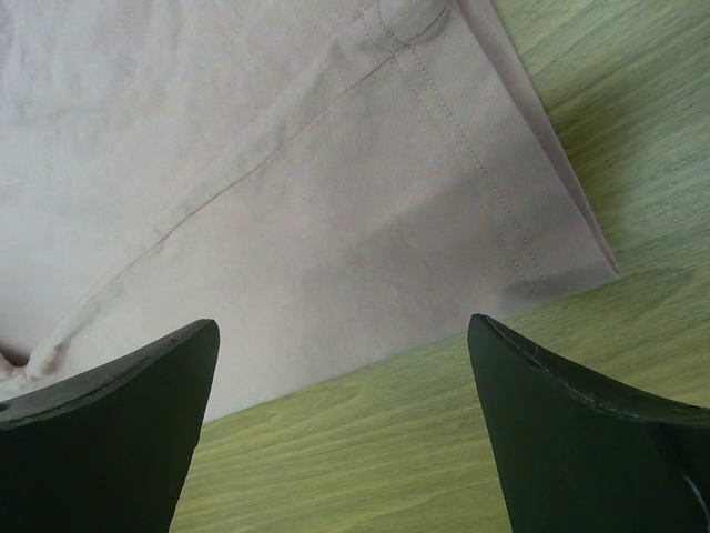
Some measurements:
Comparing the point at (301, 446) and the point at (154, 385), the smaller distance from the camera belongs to the point at (154, 385).
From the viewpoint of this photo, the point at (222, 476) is 31.8 cm away.
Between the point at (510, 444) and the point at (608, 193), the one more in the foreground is the point at (510, 444).
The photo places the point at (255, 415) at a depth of 26.9 cm.
